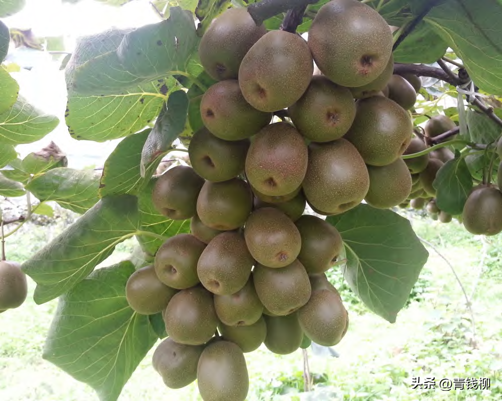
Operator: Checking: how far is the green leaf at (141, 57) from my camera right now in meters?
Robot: 0.507 metres
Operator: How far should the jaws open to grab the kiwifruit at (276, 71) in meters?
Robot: 0.048 metres
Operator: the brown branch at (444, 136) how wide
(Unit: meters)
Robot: 0.009 metres
